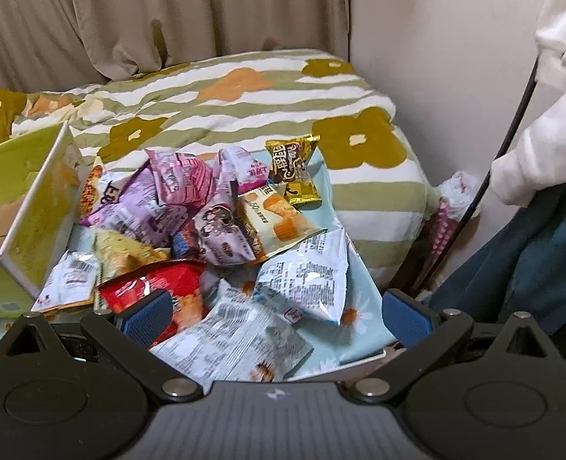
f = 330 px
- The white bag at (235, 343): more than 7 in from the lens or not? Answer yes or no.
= Yes.
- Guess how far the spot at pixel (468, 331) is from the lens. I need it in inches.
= 3.0
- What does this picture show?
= It shows a pile of colourful crumpled packets and wrappers on a pale blue surface, with a patterned cloth behind them and my black gripper in front.
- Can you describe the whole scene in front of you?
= Many crumpled wrappers in red, pink, purple, yellow and white are heaped on a light blue surface, next to a green-sided box on the left. Behind them lies a cloth with wavy green and white stripes and orange and mustard patches, with a beige curtain at the back and a plain pale wall on the right. My black gripper with blue-tipped fingers reaches in from the bottom.
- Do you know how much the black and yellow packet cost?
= No, I can't tell its price from the photo.
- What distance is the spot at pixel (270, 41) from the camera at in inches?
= 54.6
